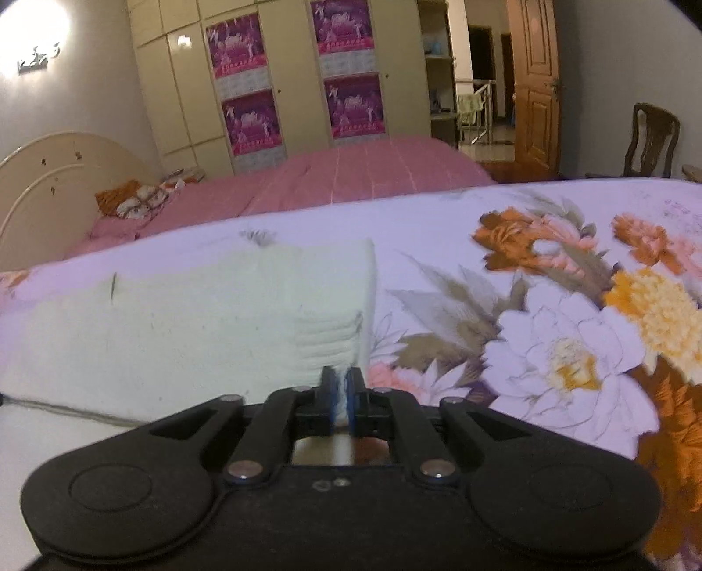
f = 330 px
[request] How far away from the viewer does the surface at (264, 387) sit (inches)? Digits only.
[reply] 6.0
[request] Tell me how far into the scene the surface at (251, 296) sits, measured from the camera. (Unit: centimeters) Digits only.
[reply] 20.7
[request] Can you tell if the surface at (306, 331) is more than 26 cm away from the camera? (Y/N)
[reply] N.
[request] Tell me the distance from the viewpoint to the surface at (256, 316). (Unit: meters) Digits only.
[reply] 0.193
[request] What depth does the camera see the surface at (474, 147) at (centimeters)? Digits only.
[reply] 353.6
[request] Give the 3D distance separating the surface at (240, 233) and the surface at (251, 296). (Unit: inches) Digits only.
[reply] 6.6
